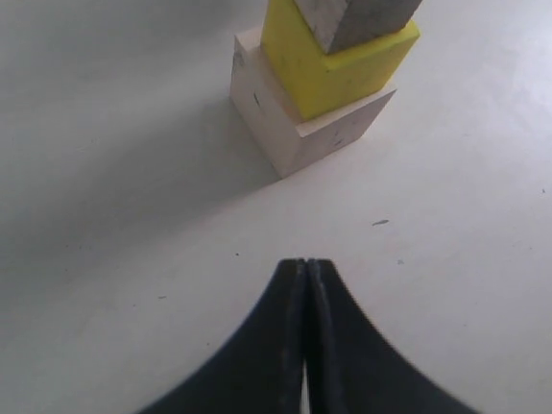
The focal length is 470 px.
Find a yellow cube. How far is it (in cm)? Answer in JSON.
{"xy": [323, 82], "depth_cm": 24.7}
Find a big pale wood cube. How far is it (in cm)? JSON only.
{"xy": [352, 2], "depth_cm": 20.3}
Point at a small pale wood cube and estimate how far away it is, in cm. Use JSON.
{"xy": [293, 142], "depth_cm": 30.2}
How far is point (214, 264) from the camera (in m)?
0.325
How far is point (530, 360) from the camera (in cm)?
34.1
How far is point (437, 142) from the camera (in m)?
0.395
